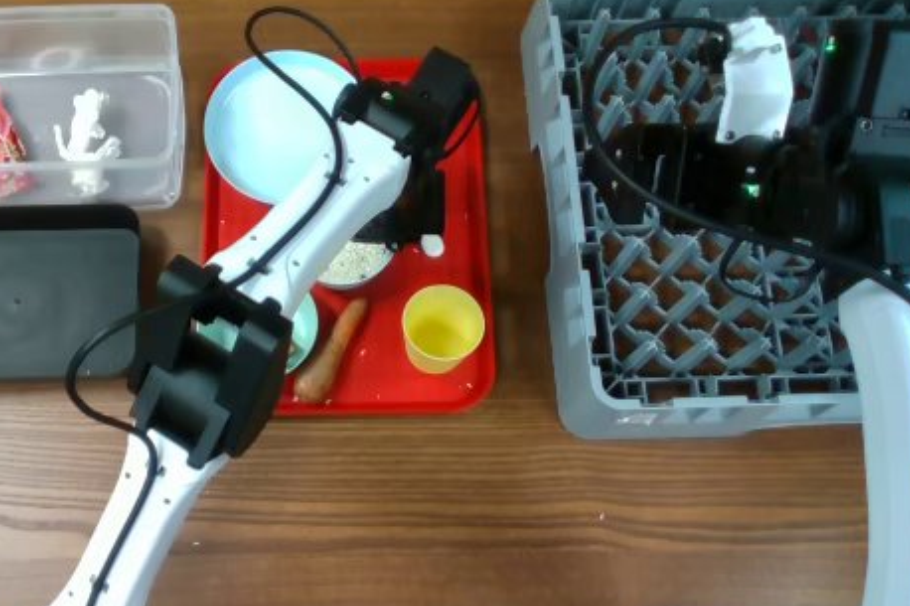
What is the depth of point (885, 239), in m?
0.431
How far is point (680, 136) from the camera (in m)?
0.579
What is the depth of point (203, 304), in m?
0.612
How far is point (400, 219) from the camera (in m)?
0.822
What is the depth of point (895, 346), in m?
0.427
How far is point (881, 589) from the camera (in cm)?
42.1
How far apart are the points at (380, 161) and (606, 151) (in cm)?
15.8
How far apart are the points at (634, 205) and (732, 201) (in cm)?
6.2
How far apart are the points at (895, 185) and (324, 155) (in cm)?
34.9
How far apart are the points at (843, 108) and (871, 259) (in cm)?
11.1
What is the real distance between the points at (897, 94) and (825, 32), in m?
0.059
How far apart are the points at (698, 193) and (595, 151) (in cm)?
8.5
